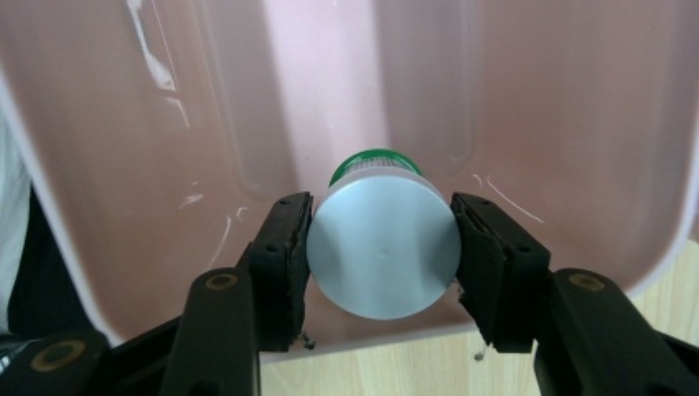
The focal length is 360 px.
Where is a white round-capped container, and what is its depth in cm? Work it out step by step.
Position in the image: (384, 240)
Edges: (320, 206), (454, 273)
Apparent size = √((454 - 320)² + (273 - 206)²) = 150 px
True size ≈ 3.4 cm
Distance = focal length · true size / apparent size = 360 · 3.4 / 150 = 8.2 cm
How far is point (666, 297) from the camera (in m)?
0.258
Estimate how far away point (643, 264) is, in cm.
10.0
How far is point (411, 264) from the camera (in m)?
0.079
